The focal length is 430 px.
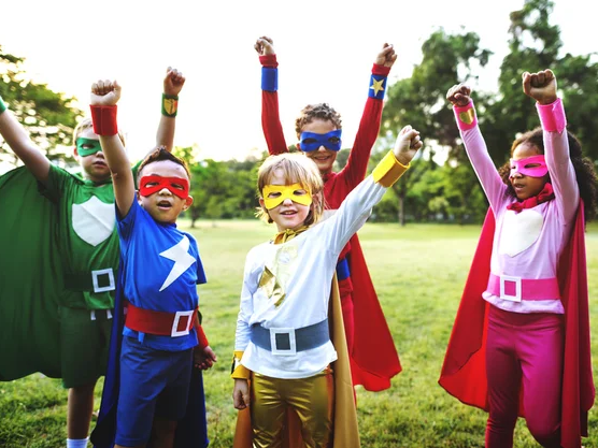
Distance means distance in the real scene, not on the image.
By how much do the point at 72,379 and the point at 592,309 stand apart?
8.92 metres

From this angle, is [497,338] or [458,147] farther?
[458,147]

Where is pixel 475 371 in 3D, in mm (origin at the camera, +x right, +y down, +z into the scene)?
(1383, 1152, 3389)

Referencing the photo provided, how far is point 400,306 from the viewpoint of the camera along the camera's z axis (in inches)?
335

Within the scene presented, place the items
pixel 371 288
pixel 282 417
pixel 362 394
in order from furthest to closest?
pixel 362 394 > pixel 371 288 > pixel 282 417

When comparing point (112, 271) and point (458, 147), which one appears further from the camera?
point (458, 147)

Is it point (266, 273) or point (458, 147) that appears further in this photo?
point (458, 147)

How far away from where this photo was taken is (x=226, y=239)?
26.9m

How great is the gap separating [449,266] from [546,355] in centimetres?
1187

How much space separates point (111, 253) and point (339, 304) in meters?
1.59

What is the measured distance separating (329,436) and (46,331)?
2.24 m

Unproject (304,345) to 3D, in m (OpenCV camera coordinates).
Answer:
(0.03, 0.62, 2.18)

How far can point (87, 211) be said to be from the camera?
114 inches

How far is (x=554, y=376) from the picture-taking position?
2651 millimetres

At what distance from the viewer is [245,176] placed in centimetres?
4999

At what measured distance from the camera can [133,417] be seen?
235cm

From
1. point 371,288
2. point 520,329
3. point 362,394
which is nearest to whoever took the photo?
point 520,329

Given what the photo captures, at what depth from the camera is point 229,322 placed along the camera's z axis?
722cm

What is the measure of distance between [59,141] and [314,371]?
4.62 m

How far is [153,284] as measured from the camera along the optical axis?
7.83 ft

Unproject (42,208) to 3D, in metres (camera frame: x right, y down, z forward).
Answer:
(-1.89, -0.11, 3.15)

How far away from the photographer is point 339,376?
2255 mm

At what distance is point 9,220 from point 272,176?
6.92 ft
